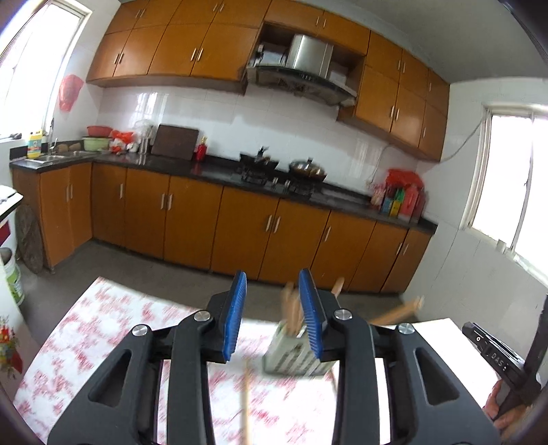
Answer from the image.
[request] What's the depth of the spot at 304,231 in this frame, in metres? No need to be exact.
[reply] Roughly 1.51 metres.
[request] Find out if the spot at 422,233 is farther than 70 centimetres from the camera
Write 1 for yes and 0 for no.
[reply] 1
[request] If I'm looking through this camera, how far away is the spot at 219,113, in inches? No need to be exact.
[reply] Roughly 67 inches.
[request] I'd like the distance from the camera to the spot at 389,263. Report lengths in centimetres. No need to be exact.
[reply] Roughly 169 centimetres.
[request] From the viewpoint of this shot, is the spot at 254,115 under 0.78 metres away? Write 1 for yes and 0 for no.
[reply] 0
